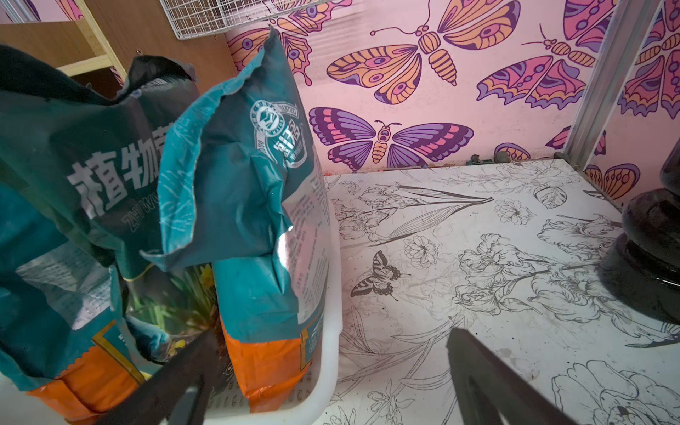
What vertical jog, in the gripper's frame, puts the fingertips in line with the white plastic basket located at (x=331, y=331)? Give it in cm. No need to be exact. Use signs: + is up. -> -9
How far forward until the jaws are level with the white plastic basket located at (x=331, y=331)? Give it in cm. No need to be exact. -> 8
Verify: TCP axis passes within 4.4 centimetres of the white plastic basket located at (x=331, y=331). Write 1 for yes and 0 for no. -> 0
